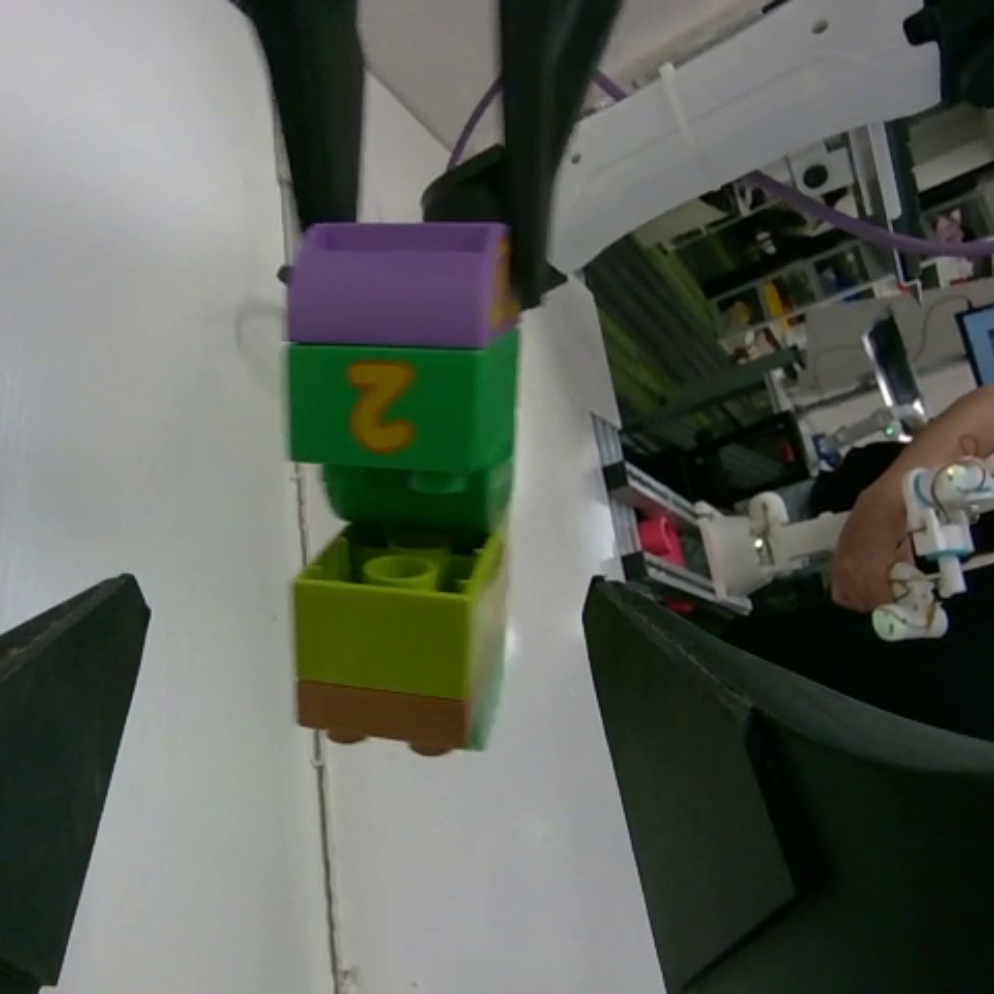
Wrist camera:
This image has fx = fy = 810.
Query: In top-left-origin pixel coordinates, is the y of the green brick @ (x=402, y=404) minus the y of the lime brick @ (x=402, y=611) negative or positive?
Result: Negative.
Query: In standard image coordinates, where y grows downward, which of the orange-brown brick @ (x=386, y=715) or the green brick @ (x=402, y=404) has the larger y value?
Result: The orange-brown brick.
